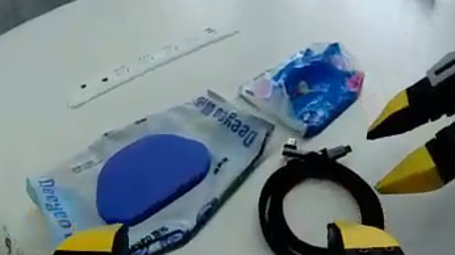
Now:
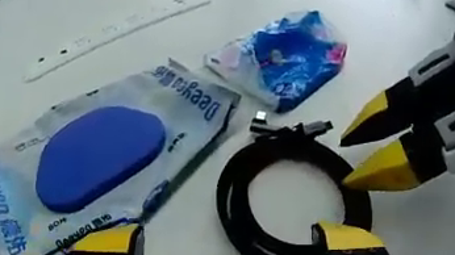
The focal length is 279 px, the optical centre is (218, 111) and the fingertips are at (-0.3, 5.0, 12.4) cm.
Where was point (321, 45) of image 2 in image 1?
[341, 74]
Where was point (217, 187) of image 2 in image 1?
[258, 204]
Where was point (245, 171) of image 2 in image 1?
[279, 188]
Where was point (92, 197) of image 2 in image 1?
[150, 213]
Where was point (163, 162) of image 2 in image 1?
[210, 182]
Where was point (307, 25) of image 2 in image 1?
[328, 56]
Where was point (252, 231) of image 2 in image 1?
[287, 237]
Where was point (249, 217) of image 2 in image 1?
[284, 226]
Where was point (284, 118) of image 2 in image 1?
[311, 143]
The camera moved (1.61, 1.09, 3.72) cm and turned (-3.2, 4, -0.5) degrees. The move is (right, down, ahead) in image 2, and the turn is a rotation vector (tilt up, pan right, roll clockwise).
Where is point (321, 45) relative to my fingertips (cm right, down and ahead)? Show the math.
In image 1: (341, 74)
Lens distortion: too large to triangulate
Estimated depth ~ 29.6 cm
Right of the camera ~ 11.7 cm
Down from the camera ~ -7.5 cm
Offset = (right, down, depth) - fingertips = (11.7, -7.5, 29.6) - (-0.3, 5.0, 12.4) = (12.0, -12.5, 17.2) cm
Between the fingers? no
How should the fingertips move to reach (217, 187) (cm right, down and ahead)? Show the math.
In image 1: (258, 204)
Lens distortion: too large to triangulate
Estimated depth ~ 17.2 cm
Right of the camera = (x - centre x) * depth / focal length = (217 - 218) * 17.2 / 279 = -0.1 cm
Down from the camera = (y - centre y) * depth / focal length = (187 - 111) * 17.2 / 279 = 4.7 cm
Offset = (right, down, depth) - fingertips = (-0.1, 4.7, 17.2) - (-0.3, 5.0, 12.4) = (0.2, -0.3, 4.8) cm
Between the fingers? no
